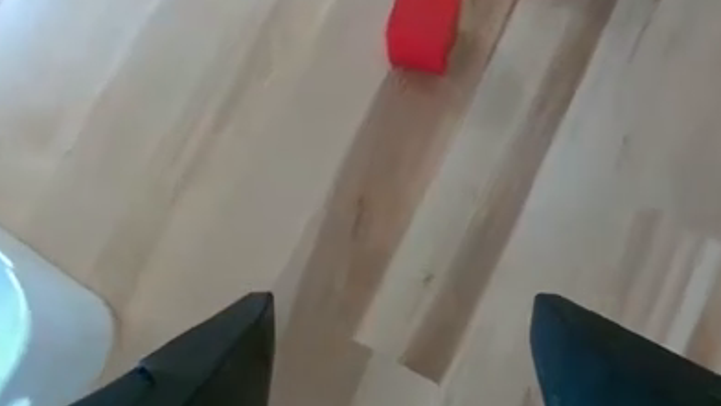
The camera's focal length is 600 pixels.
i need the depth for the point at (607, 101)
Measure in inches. It's about 11.3 inches away.
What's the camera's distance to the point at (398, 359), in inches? About 10.6 inches from the camera.
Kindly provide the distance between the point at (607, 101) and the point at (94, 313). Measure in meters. That's roughly 0.262 meters.
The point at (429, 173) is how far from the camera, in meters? That's 0.288 meters.
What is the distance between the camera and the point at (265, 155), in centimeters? Roughly 30.0 centimeters from the viewpoint.
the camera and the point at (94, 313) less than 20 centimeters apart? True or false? False.
